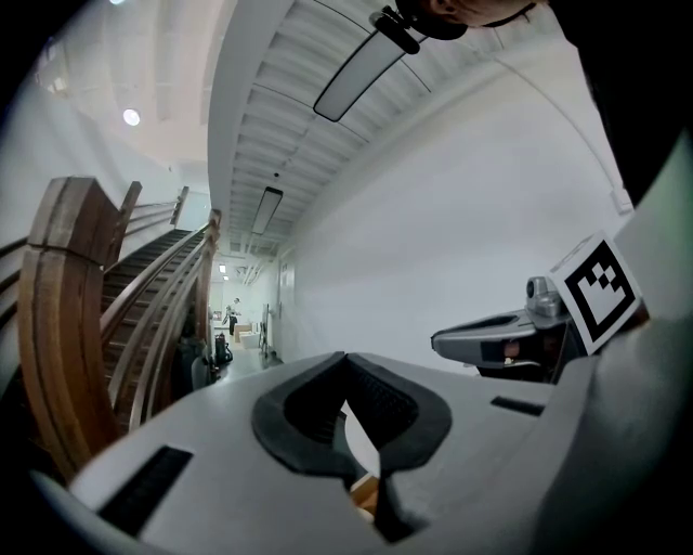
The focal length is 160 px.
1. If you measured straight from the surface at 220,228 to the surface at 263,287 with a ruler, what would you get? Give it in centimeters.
around 247.2 cm
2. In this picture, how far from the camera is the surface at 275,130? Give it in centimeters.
around 114.4 cm
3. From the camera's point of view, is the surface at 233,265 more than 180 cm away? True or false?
true
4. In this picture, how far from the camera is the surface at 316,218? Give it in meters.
around 2.069 m
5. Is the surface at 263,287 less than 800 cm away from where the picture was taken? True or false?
true
